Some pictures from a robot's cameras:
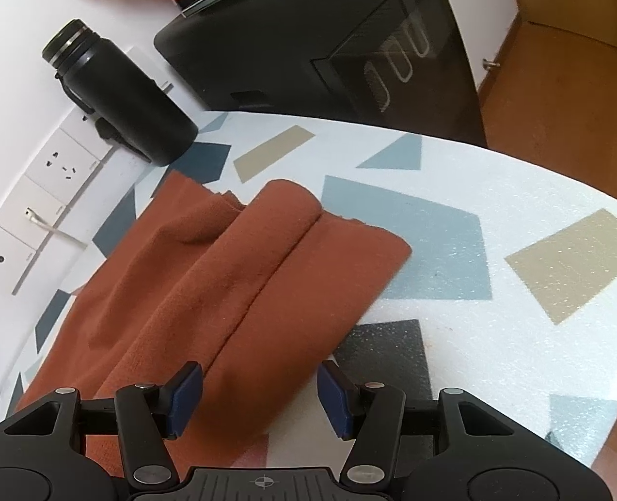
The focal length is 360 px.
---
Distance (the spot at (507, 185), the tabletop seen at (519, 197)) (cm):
1.4
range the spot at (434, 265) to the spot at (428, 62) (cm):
38.7
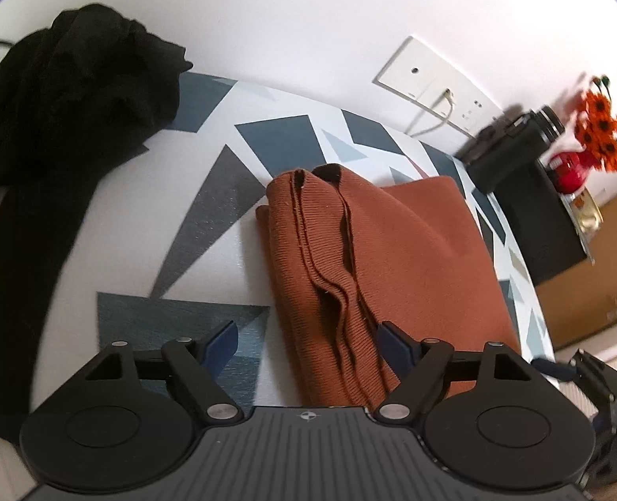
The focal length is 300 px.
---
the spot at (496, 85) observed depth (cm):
40.2
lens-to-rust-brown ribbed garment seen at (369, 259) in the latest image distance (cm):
21.6
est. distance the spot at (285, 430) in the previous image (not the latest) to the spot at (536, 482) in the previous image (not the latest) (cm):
17.6
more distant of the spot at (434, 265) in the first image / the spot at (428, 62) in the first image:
spot at (428, 62) in the first image
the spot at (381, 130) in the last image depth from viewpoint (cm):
43.8
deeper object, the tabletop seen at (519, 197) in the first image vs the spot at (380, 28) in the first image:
spot at (380, 28) in the first image
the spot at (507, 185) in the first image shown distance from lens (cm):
22.1
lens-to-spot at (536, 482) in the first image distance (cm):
4.8
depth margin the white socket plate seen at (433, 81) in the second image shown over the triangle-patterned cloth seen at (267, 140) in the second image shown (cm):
9.2
